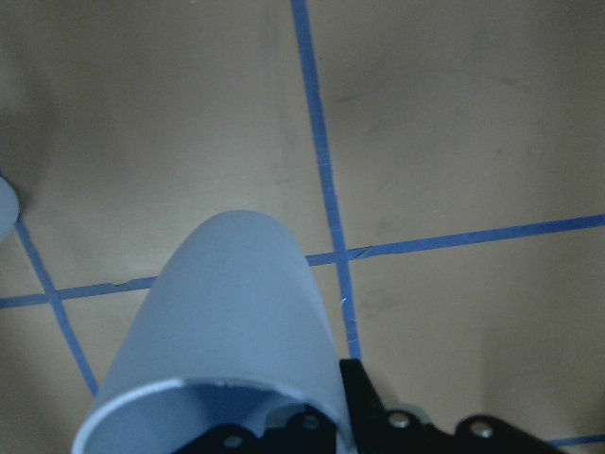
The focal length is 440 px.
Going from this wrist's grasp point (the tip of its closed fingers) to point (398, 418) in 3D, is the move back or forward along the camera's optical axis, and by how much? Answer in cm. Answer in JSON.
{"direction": "back", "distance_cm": 4.6}

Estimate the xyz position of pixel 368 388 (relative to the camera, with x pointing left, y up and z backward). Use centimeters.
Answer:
(-1.8, -5.0, -13.4)

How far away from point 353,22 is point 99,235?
0.246 metres

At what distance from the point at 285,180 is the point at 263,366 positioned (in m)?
0.221

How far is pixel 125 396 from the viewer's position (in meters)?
0.111

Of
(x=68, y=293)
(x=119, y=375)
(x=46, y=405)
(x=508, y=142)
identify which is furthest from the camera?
(x=46, y=405)

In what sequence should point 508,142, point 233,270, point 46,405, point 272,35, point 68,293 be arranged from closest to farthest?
point 233,270 → point 272,35 → point 508,142 → point 68,293 → point 46,405

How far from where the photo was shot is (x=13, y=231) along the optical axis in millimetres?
345

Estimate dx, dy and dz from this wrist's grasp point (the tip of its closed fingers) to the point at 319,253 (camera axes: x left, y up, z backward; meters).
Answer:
(0.002, 0.037, -0.188)

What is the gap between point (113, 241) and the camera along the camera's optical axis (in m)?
0.346

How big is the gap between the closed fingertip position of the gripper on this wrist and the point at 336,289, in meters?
0.201

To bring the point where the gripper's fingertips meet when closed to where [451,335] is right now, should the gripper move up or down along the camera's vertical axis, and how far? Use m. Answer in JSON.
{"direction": "down", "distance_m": 0.036}

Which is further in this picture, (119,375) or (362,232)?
(362,232)

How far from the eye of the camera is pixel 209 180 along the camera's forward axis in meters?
0.324

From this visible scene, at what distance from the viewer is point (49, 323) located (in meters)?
0.380

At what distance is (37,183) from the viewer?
328 millimetres

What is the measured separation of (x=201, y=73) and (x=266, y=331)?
0.222 m

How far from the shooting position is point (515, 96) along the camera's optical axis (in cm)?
29.6

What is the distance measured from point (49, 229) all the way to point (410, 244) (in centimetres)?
28.4

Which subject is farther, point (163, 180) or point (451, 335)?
point (451, 335)

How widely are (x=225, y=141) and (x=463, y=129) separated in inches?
6.62

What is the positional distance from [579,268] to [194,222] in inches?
12.12

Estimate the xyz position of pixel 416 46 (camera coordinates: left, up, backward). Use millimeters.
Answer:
(-70, 116, -285)

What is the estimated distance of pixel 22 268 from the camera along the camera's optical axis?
0.358 m

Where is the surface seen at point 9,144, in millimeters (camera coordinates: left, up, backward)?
(217, 58, -316)

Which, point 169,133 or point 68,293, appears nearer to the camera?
point 169,133

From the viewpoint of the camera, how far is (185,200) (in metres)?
0.331
